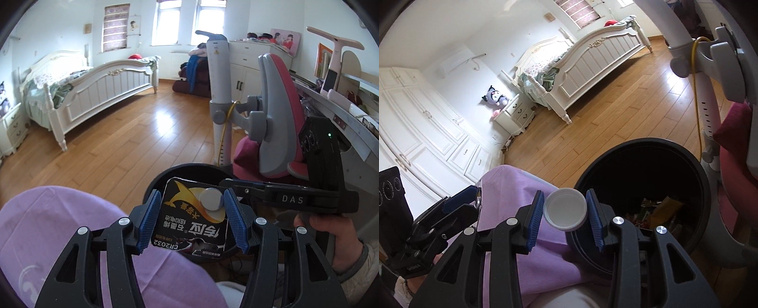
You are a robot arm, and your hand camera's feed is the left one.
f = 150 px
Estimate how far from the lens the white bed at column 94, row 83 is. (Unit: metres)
Roughly 1.174 m
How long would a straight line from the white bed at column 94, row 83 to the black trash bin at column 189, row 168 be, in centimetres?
Roughly 152.8 cm
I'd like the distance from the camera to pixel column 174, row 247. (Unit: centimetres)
Roughly 9.9 cm
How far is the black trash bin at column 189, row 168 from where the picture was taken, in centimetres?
Roughly 41.6 cm
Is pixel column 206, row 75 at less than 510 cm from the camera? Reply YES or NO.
YES
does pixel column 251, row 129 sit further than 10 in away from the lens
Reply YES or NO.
YES
